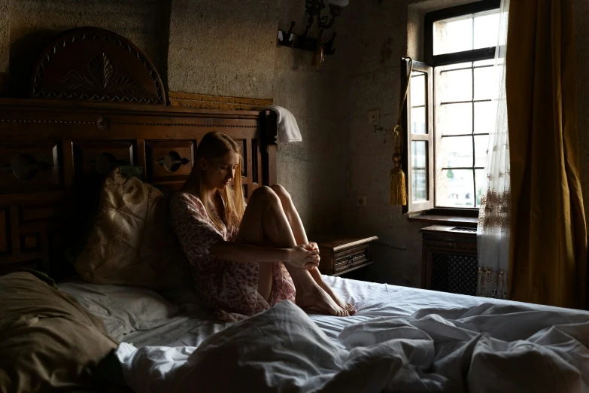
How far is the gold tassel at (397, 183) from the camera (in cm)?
348.4
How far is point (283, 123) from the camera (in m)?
3.11
